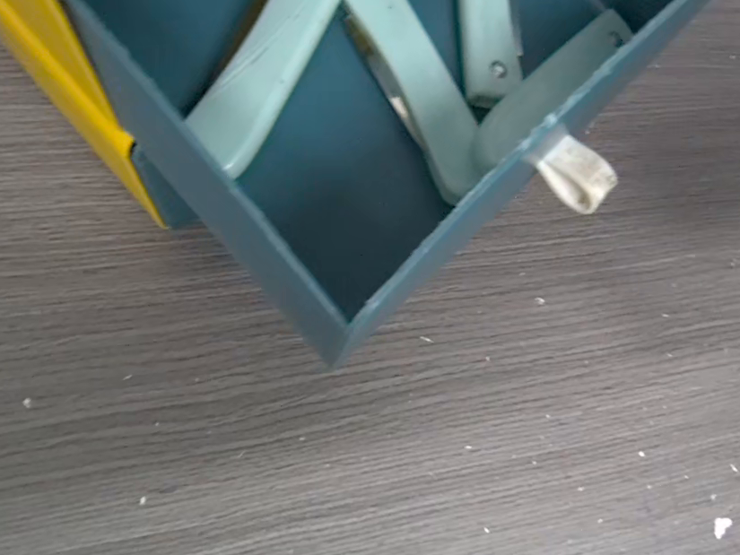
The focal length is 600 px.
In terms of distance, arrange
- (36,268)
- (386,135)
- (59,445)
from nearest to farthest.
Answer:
(386,135) < (59,445) < (36,268)

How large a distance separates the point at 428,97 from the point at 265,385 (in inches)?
5.16

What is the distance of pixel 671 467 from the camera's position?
27.3cm

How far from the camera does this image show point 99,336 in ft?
0.855

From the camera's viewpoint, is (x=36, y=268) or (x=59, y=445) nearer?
(x=59, y=445)

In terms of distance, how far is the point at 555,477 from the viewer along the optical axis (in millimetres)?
265

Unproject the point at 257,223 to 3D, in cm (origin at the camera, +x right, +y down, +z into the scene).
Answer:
(-2.4, -1.1, 13.9)

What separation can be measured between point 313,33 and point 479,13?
0.218 feet

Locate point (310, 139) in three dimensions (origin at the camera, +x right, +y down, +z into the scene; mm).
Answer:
(-19, -44, 211)

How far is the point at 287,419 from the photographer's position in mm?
259

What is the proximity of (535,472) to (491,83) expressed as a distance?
15.8cm

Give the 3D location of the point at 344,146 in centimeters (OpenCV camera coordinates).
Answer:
(-0.7, -4.2, 21.3)

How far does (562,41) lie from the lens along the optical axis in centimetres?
23.9

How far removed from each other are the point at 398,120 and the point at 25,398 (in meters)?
0.179

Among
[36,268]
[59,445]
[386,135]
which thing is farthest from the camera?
[36,268]

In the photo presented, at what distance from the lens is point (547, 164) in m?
0.184

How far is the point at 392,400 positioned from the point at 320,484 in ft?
0.150

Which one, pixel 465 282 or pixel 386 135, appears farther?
pixel 465 282

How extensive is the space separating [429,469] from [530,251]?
11.4 centimetres

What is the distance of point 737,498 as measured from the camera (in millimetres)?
272

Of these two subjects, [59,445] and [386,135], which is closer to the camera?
[386,135]

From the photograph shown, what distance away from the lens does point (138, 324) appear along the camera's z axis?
0.866ft

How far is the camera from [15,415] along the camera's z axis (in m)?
0.247
